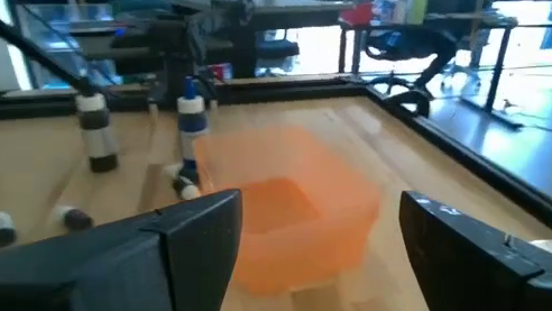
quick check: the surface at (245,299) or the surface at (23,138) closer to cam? I'd say the surface at (245,299).
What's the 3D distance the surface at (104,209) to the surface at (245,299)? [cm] approx 19.6 cm
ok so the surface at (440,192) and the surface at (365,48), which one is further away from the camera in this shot Probably the surface at (365,48).
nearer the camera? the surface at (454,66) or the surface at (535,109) That's the surface at (535,109).
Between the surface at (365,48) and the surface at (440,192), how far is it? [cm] approx 278.3 cm
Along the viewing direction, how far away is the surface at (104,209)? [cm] Estimated at 38.8 cm.
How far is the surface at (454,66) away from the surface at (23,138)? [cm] About 372.5 cm.
